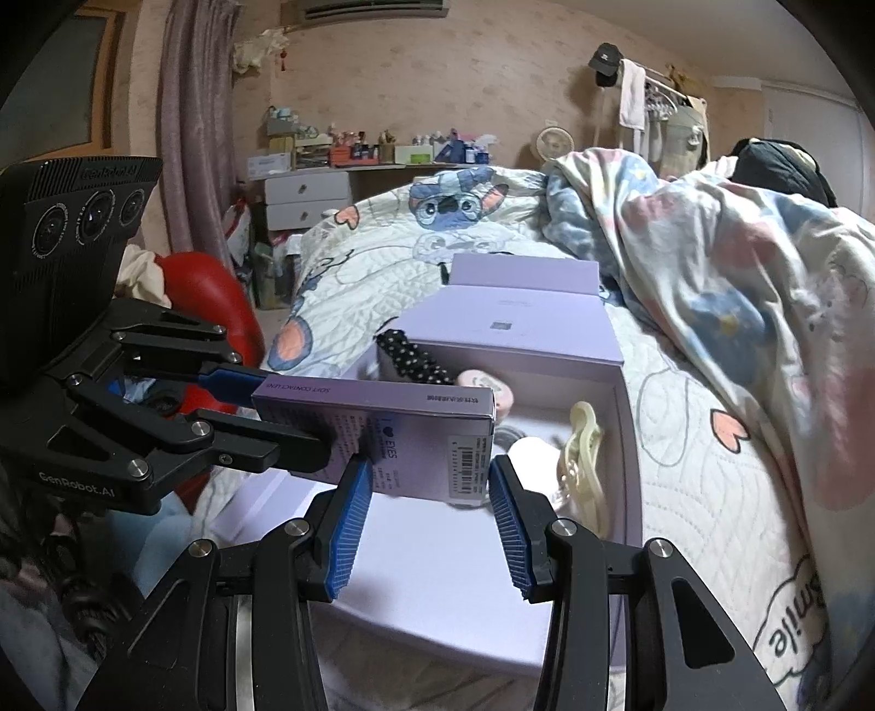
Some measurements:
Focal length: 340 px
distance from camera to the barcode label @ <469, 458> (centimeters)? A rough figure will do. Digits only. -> 11
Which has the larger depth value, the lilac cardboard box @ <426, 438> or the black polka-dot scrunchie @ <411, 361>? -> black polka-dot scrunchie
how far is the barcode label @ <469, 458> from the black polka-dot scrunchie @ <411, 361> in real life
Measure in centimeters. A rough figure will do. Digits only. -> 17
